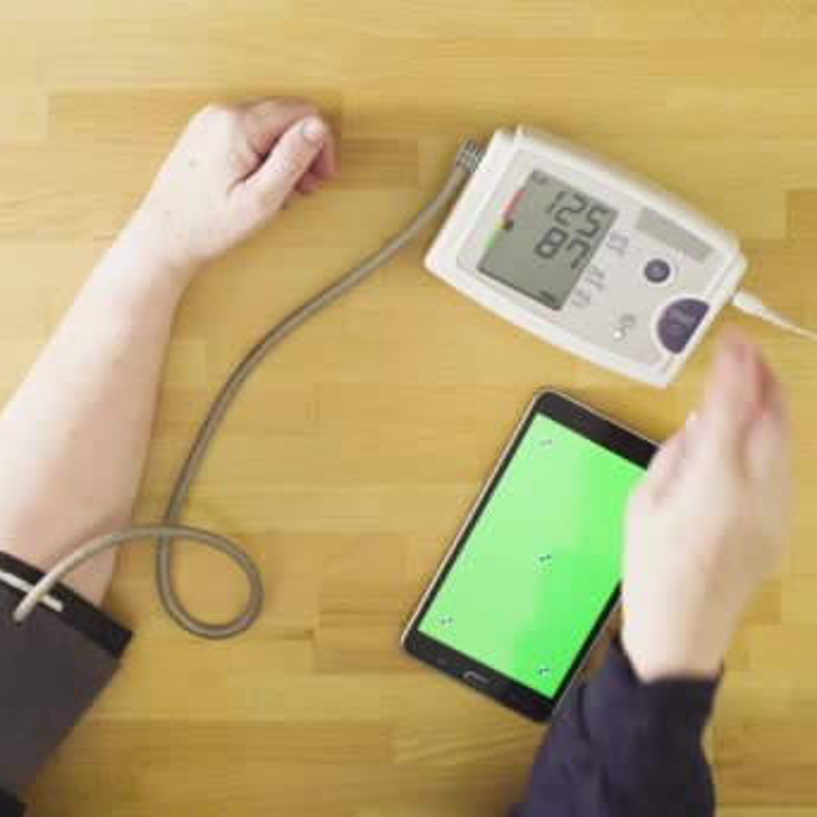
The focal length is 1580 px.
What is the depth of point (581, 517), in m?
0.955
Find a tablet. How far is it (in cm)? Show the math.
Location: (533, 560)
Opposite edges: (478, 691), (596, 414)
Span in pixels = √((596 − 478)² + (691 − 414)²) = 301 px
Real span ≈ 18.3 cm
Depth = focal length × real span ÷ span in pixels = 1580 × 18.3 ÷ 301 = 96.1 cm
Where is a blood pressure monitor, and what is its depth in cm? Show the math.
Location: (586, 256)
Opposite edges: (459, 197), (715, 314)
Span in pixels = √((715 − 459)² + (314 − 197)²) = 281 px
Real span ≈ 16.2 cm
Depth = focal length × real span ÷ span in pixels = 1580 × 16.2 ÷ 281 = 91.1 cm
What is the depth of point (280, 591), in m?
0.971
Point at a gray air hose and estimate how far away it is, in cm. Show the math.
Location: (209, 428)
Opposite edges: (22, 619), (467, 142)
Span in pixels = √((467 − 22)² + (619 − 142)²) = 652 px
Real span ≈ 37.8 cm
Depth = focal length × real span ÷ span in pixels = 1580 × 37.8 ÷ 652 = 91.6 cm
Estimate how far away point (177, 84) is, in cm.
94.4
